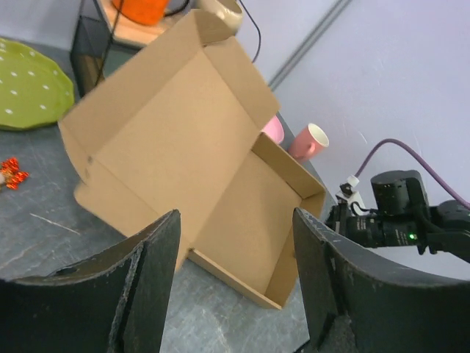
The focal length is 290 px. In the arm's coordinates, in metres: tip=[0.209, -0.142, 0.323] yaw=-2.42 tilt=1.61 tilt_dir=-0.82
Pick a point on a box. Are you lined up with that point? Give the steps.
Box: pixel (183, 162)
Where the gripper would land if it went straight down: (94, 341)
Error right in the picture ≈ 0.029 m
Error up in the picture ≈ 0.213 m
Picture right, in the arm's axes = (cos(yaw), sin(yaw)) = (cos(-2.42), sin(-2.42)) = (-0.751, -0.661)
Picture up, in the arm's axes = (-sin(yaw), cos(yaw)) = (0.661, -0.751)
Move = error right × picture right + error up × picture up = 0.029 × (-0.751, -0.661) + 0.213 × (0.661, -0.751) = (0.119, -0.179) m
Target = tip + move = (0.209, -0.142) + (0.119, -0.179) = (0.328, -0.321) m
Length of the move = √(0.119² + (-0.179)²) = 0.215 m
Lined up (within 0.02 m)? 0.215 ≥ 0.02, so no
